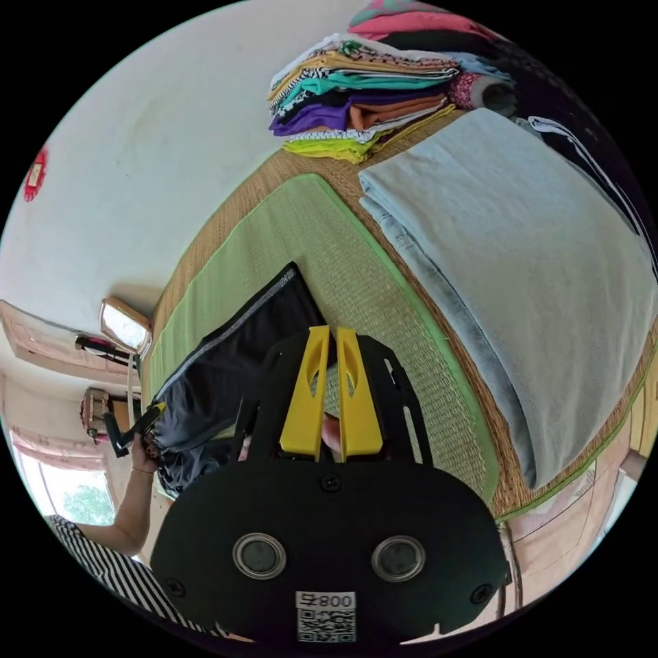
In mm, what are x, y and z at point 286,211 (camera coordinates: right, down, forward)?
(-87, -243, 328)

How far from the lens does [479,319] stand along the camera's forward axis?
134mm

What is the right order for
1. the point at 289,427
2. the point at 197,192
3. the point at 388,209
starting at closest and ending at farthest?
1. the point at 289,427
2. the point at 388,209
3. the point at 197,192

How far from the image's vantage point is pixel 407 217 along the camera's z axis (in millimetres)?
157

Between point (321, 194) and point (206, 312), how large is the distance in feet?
1.207

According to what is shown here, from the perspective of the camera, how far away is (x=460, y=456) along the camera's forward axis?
0.132 metres

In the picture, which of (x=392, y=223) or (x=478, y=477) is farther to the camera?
(x=392, y=223)

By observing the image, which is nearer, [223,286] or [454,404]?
[454,404]

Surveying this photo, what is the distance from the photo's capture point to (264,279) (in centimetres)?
31.3

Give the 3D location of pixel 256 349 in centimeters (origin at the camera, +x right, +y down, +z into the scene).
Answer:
(-11.8, 2.4, 28.8)

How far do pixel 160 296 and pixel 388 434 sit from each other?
3.803 feet

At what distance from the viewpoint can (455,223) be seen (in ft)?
0.461

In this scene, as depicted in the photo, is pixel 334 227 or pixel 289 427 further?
pixel 334 227

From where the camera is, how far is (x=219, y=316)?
37.1cm

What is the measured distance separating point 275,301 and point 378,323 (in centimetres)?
16.5

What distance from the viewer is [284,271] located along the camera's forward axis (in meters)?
0.286

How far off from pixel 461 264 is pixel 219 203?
801 mm

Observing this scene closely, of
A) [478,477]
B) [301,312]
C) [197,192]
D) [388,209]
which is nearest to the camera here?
[478,477]

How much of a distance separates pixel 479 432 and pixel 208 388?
17.67 inches

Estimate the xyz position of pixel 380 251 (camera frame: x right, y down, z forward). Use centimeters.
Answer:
(6.0, -10.0, 21.5)

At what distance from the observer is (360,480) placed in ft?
0.148

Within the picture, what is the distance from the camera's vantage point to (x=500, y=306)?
119 millimetres

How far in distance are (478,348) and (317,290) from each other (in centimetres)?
20.0
